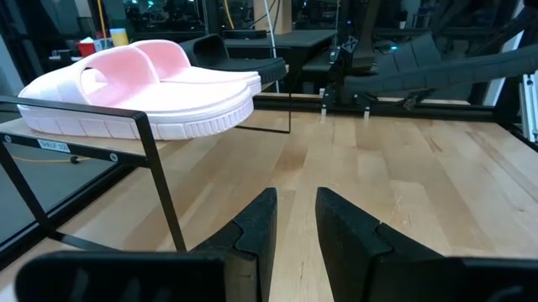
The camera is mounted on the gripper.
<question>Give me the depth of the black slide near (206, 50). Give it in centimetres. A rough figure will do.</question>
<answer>approx. 42 cm</answer>
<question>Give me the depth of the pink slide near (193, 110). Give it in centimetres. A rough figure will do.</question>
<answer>approx. 22 cm</answer>
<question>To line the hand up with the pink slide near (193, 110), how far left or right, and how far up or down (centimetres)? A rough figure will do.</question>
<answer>7 cm left, 1 cm up</answer>
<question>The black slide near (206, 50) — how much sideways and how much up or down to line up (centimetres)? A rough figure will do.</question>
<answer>11 cm left, 6 cm up</answer>
